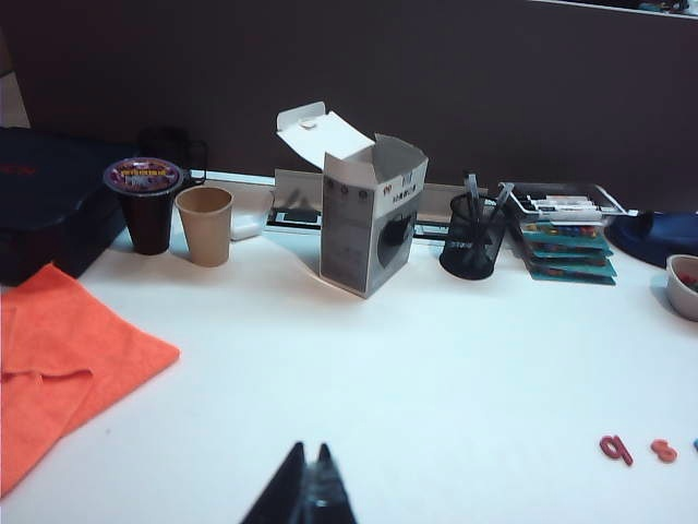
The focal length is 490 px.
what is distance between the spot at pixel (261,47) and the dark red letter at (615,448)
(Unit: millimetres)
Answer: 718
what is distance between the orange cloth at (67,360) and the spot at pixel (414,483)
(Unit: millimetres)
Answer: 379
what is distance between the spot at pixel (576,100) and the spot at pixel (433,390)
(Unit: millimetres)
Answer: 542
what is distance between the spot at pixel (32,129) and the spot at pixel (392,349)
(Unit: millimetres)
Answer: 690
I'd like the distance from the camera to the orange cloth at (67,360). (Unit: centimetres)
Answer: 52.5
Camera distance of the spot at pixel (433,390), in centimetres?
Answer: 55.0
